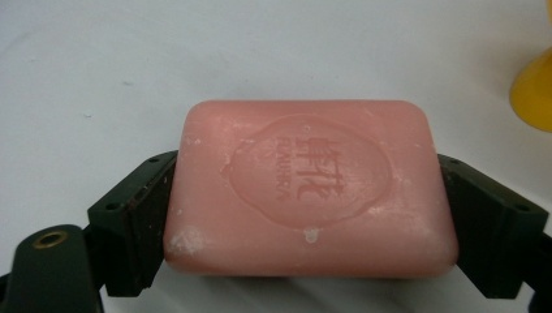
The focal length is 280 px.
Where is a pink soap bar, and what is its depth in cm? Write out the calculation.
Position in the image: (309, 196)
Edges: (173, 189), (443, 189)
Size in pixels = 443 - 173 = 270 px
Physical size ~ 6.9 cm
Depth = focal length * physical size / size in pixels = 280 * 6.9 / 270 = 7.2 cm
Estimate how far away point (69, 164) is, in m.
0.113
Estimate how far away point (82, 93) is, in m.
0.129
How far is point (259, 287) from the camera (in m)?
0.091
